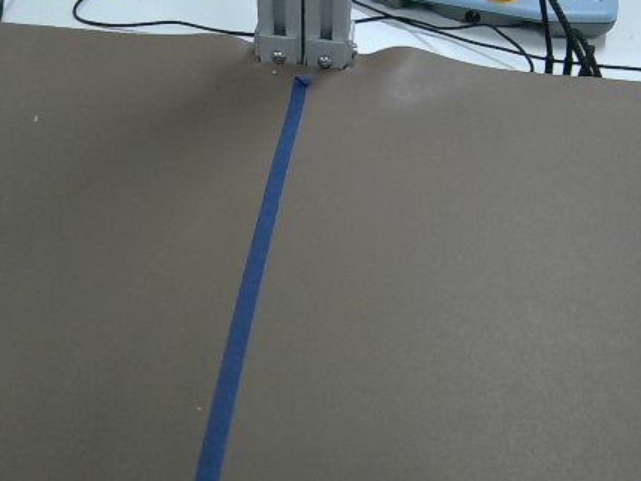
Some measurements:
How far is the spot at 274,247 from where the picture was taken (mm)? 381
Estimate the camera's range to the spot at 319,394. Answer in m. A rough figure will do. 0.32
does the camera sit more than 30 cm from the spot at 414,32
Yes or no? Yes
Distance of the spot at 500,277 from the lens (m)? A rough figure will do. 0.37
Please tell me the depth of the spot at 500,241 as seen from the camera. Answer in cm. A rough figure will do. 38
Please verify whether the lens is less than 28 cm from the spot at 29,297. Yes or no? No
